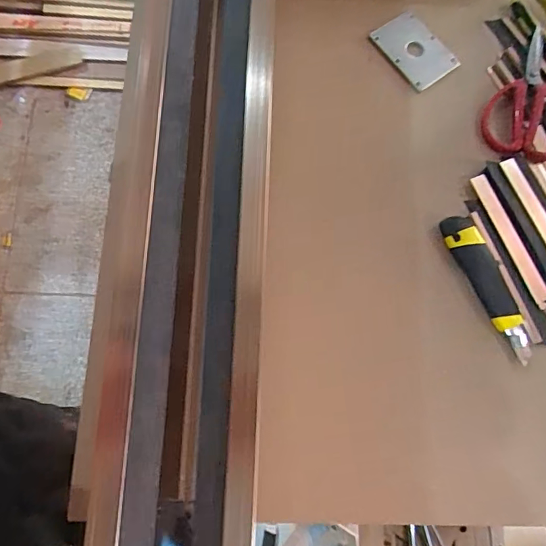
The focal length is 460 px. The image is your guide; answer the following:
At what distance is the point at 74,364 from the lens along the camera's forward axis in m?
1.31

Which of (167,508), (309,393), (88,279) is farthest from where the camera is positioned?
(88,279)

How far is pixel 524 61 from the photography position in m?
0.59

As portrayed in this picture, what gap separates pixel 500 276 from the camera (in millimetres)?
521

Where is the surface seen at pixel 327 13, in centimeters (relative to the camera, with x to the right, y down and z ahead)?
(7.0, -33.7, 59.6)

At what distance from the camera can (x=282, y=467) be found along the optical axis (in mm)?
481

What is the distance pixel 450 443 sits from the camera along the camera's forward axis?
1.568ft

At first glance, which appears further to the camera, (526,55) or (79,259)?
(79,259)

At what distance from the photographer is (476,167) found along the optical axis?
0.56 meters

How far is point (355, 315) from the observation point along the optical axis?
528 mm

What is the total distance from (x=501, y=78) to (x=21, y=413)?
0.73 m

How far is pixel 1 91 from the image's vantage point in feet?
4.67

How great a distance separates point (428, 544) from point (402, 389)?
1005mm

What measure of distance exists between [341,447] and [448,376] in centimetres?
13.8

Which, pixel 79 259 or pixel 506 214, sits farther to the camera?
pixel 79 259

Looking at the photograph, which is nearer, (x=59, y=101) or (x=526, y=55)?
(x=526, y=55)

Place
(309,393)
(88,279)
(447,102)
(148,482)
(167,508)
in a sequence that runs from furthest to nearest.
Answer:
(88,279) > (447,102) > (309,393) > (167,508) > (148,482)

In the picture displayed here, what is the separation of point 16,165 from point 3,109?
0.18m

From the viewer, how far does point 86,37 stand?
4.794 feet

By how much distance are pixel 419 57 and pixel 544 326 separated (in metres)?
0.36

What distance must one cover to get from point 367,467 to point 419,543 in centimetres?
98.6

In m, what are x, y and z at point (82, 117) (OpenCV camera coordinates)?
(-0.598, -0.486, 1.438)

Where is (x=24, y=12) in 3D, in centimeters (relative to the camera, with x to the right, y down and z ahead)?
(-76.5, -80.3, 141.4)
